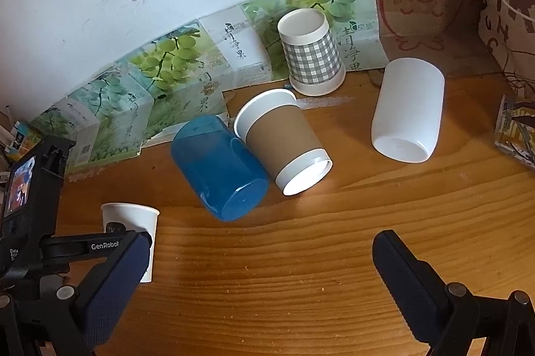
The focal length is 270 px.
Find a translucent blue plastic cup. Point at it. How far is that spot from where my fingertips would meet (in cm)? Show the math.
Where the fingertips would meet: at (264, 229), depth ≈ 12.9 cm
Translucent blue plastic cup: at (227, 177), depth ≈ 23.8 cm
Forward = object depth − fingertip depth = 23.8 − 12.9 = 10.9 cm
Right of the fingertips ≈ -3.2 cm
Down from the fingertips ≈ -1.7 cm
Straight-line distance = √(forward² + right² + down²) = √(10.9² + (-3.2)² + (-1.7)²) = 11.5 cm
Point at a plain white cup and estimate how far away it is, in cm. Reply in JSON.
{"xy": [405, 124], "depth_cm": 20.0}
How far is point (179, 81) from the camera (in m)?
0.40
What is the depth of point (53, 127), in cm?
49.2
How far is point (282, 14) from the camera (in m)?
0.29
